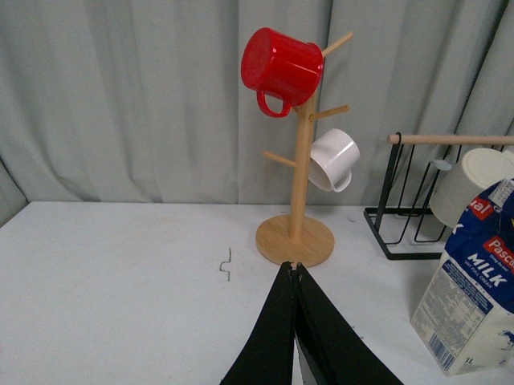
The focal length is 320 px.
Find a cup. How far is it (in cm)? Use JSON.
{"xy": [281, 66], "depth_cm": 33.3}
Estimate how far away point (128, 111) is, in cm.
50.5
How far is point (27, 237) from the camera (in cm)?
52.9
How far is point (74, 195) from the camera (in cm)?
61.3
